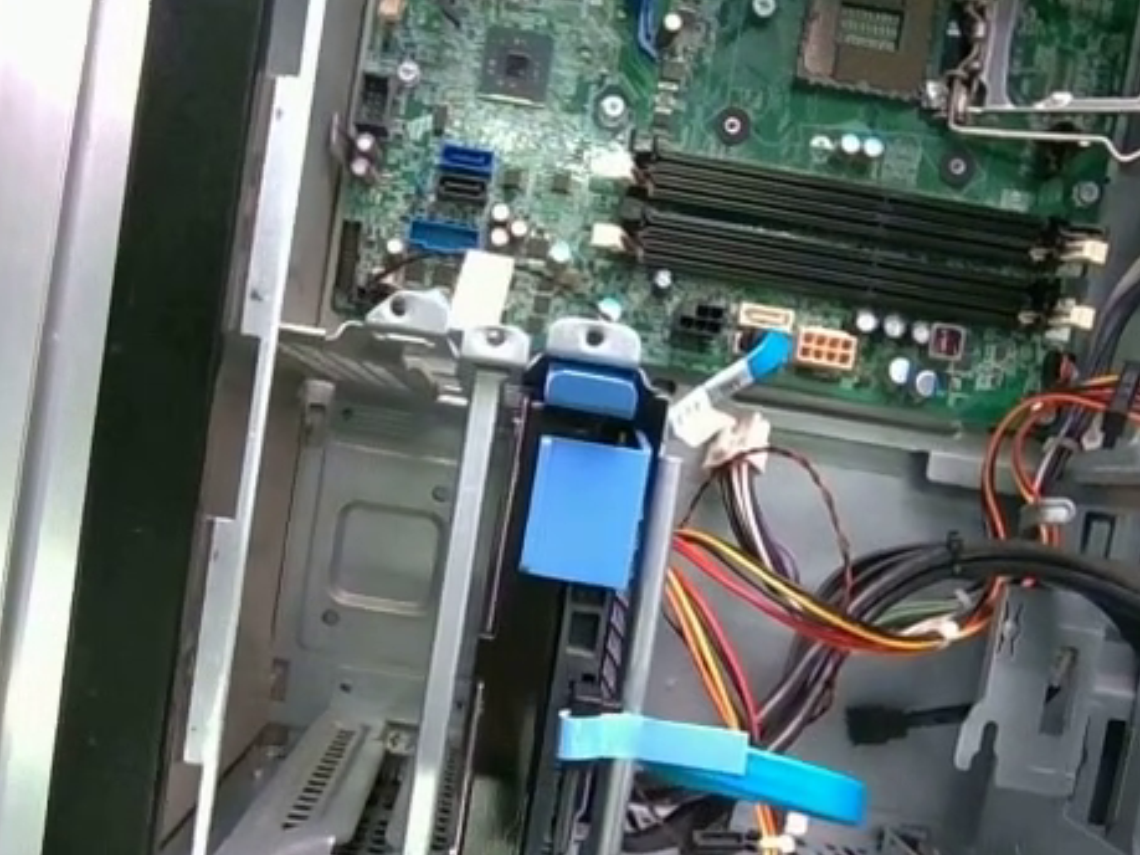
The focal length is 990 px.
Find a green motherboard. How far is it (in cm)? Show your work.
Position in the image: (776, 50)
Endpoints: (357, 90), (1104, 186)
Apparent span = sqrt((1104 - 357)^2 + (186 - 90)^2) = 753 px
Physical span: about 24.5 cm
Distance = focal length * physical span / apparent span = 990 * 24.5 / 753 = 32.2 cm
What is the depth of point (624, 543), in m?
0.185
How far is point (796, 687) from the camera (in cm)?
27.9
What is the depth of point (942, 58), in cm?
31.7
